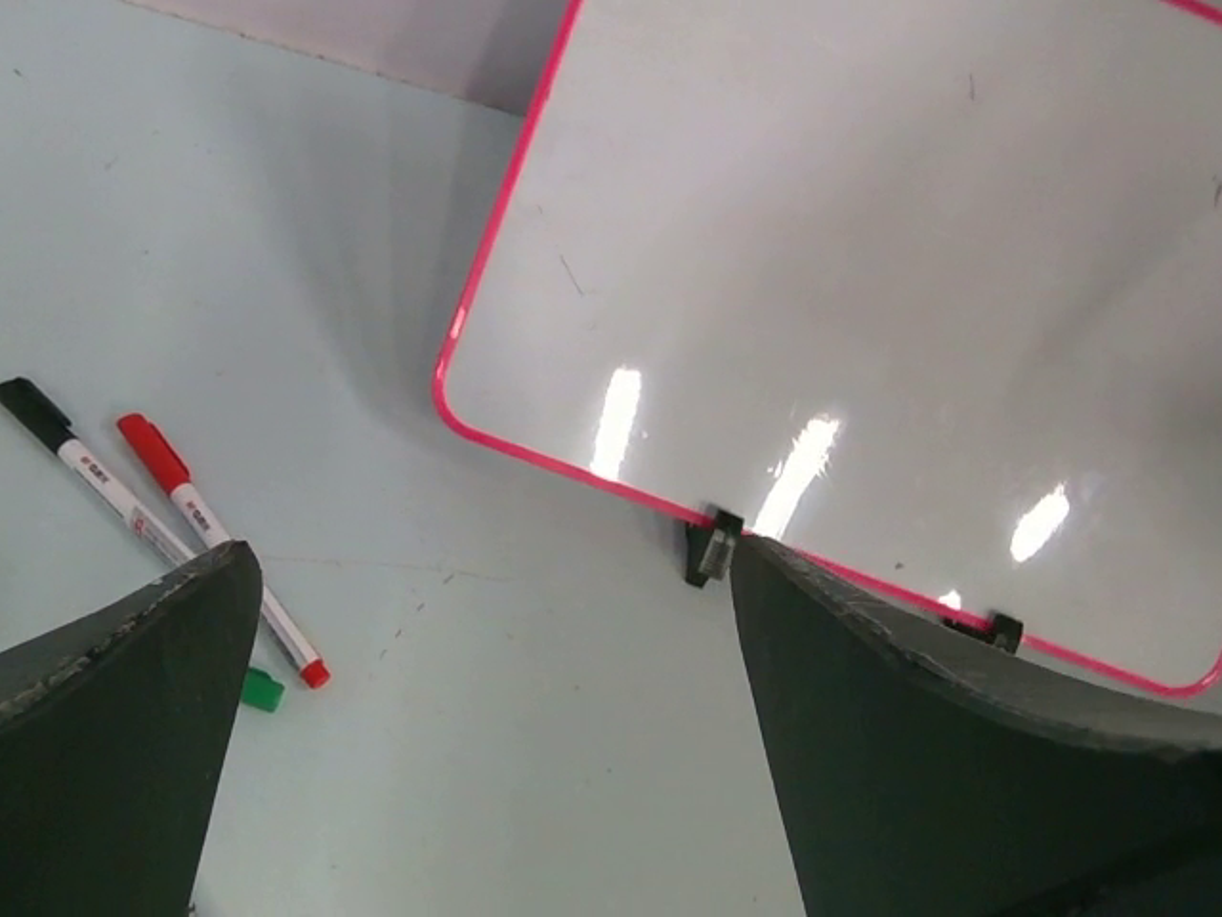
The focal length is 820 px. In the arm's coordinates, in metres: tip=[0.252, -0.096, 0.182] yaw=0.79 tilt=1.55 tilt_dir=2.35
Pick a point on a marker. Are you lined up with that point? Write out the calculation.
Marker: at (161, 463)
Going straight down, the gripper lands at: (349, 827)
Offset right in the image ~ -0.093 m
Offset up in the image ~ 0.133 m
Image right, in the arm's axes = (cos(yaw), sin(yaw)) = (cos(0.79), sin(0.79)) = (0.704, 0.710)
Image up, in the arm's axes = (-sin(yaw), cos(yaw)) = (-0.710, 0.704)
Move = offset right * image right + offset up * image up = -0.093 * (0.704, 0.710) + 0.133 * (-0.710, 0.704) = (-0.160, 0.028) m
Target = tip + move = (0.252, -0.096) + (-0.160, 0.028) = (0.092, -0.068) m
Distance to move = sqrt((-0.160)**2 + 0.028**2) = 0.162 m
Lined up (within 0.02 m)? 0.162 >= 0.02, so no
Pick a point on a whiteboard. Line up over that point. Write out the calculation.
Whiteboard: at (881, 306)
Going straight down, the gripper lands at: (349, 827)
Offset right in the image ~ 0.206 m
Offset up in the image ~ 0.213 m
Image right, in the arm's axes = (cos(yaw), sin(yaw)) = (cos(0.79), sin(0.79)) = (0.704, 0.710)
Image up, in the arm's axes = (-sin(yaw), cos(yaw)) = (-0.710, 0.704)
Move = offset right * image right + offset up * image up = 0.206 * (0.704, 0.710) + 0.213 * (-0.710, 0.704) = (-0.006, 0.296) m
Target = tip + move = (0.252, -0.096) + (-0.006, 0.296) = (0.246, 0.200) m
Distance to move = sqrt((-0.006)**2 + 0.296**2) = 0.296 m
Lined up already (within 0.02 m)? 0.296 >= 0.02, so no
